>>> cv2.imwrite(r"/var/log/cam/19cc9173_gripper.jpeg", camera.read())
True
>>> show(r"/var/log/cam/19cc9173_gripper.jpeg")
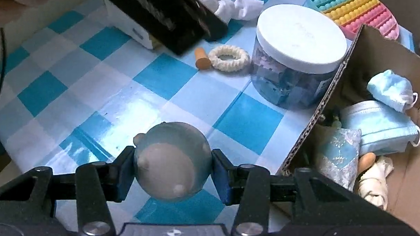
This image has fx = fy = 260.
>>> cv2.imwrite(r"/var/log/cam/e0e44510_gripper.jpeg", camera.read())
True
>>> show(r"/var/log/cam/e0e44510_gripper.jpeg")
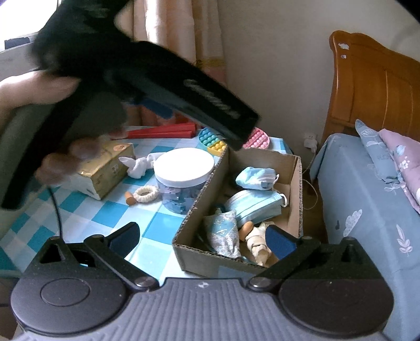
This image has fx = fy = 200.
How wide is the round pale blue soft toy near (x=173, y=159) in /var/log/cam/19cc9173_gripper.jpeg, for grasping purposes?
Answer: 37mm.
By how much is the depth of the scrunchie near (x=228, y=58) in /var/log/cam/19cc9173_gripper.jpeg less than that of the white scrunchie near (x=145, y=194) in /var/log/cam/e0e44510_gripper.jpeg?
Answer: 48mm.
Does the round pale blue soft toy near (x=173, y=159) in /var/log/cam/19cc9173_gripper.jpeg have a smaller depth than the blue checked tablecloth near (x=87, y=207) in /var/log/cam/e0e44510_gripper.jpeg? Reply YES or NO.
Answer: YES.
